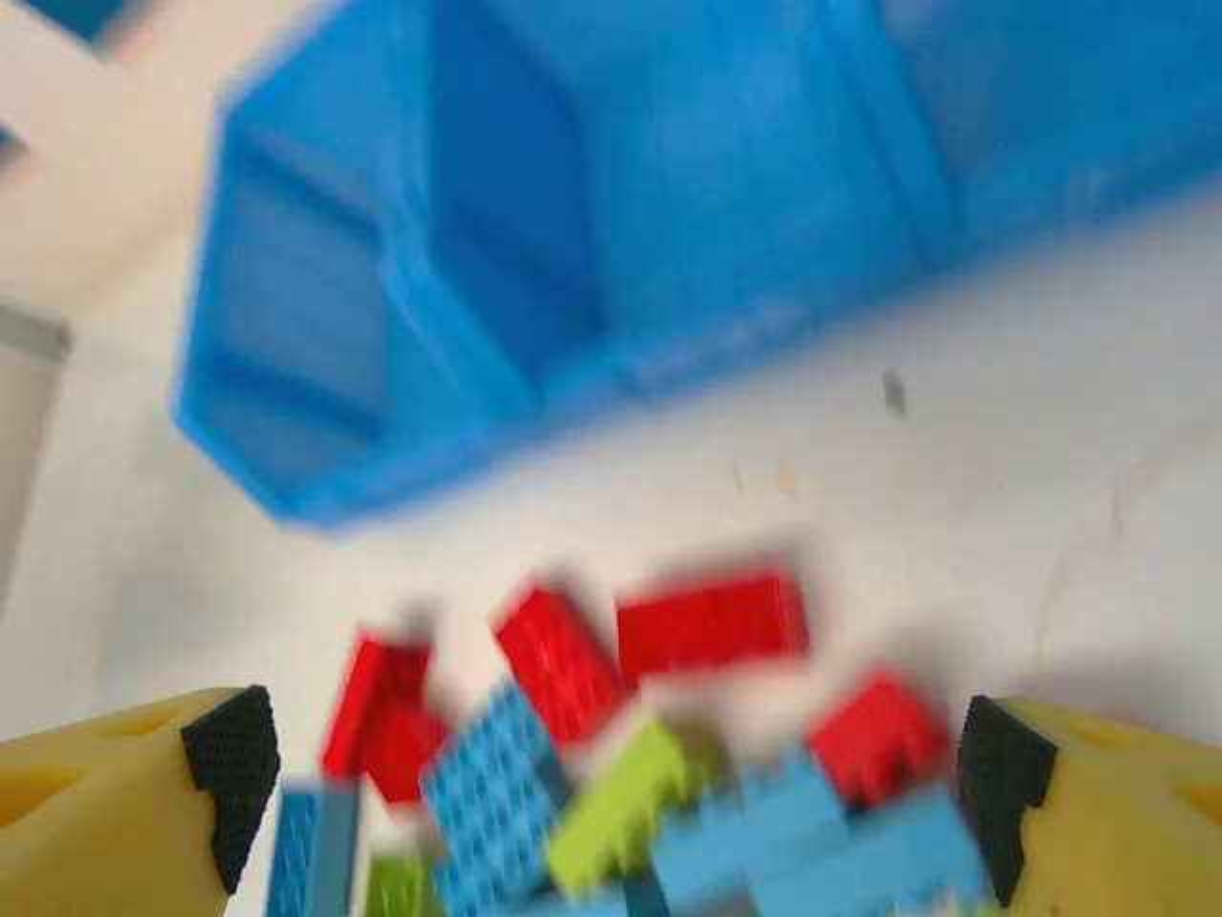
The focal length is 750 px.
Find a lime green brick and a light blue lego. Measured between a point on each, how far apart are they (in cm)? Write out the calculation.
Lime green brick: pixel (600, 839), depth ≈ 24.5 cm
Light blue lego: pixel (316, 831), depth ≈ 33.3 cm
Difference in the image plane ≈ 13.5 cm
Depth difference = 33.3 - 24.5 = 8.8 cm
Total distance = √(difference in the image plane² + depth difference²) = √(13.5² + 8.8²) = 16.1 cm
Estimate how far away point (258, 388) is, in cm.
36.3
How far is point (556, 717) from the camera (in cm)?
28.3
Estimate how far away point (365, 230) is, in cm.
46.4
